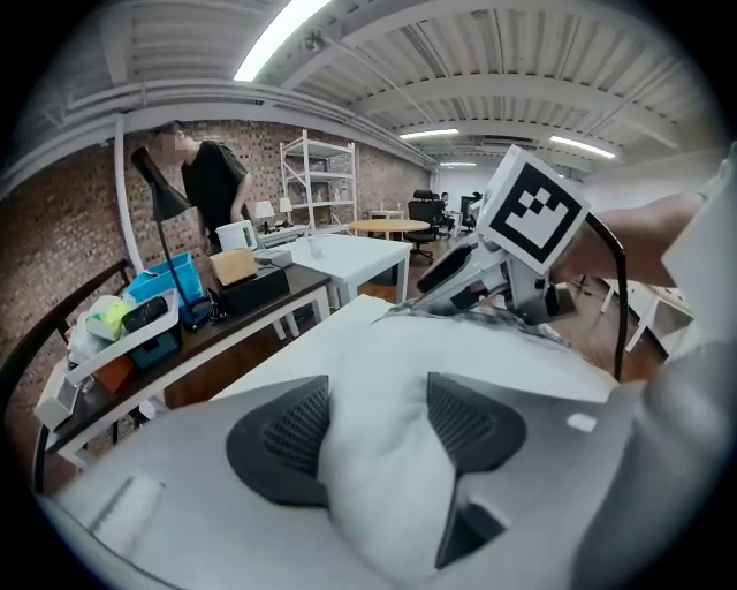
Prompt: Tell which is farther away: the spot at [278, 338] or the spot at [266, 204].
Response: spot at [266, 204]

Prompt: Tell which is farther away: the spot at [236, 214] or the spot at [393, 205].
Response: spot at [393, 205]

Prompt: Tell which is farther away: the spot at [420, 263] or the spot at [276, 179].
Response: spot at [420, 263]

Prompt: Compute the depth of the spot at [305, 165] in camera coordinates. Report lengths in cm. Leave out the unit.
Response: 184

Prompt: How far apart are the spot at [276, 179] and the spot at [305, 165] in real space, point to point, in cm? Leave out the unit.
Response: 67

